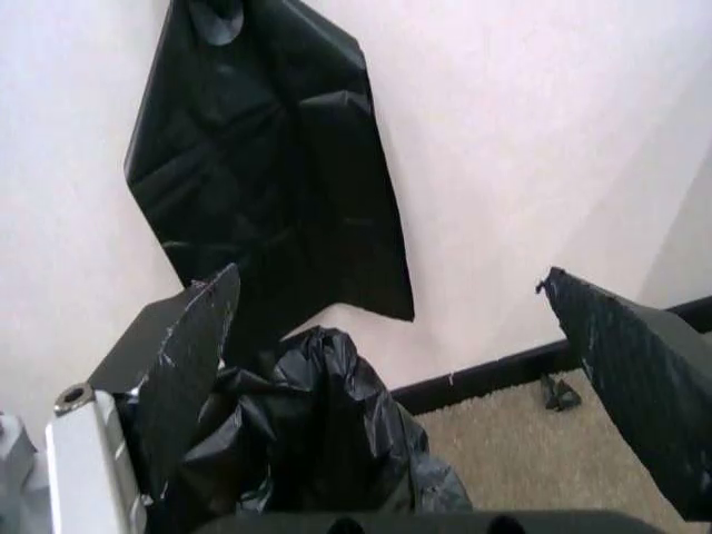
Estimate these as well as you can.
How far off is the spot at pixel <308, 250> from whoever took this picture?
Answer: 19.3 inches
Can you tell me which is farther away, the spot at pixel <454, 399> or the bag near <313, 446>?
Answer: The spot at pixel <454, 399>
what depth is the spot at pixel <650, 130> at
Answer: 16.8 inches
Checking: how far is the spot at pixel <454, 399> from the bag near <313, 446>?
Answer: 11.3 inches
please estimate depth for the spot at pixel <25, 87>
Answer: 16.5 inches
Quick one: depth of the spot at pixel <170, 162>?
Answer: 15.8 inches
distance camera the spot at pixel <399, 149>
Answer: 17.4 inches
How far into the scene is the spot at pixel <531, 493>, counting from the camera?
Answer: 18.5 inches
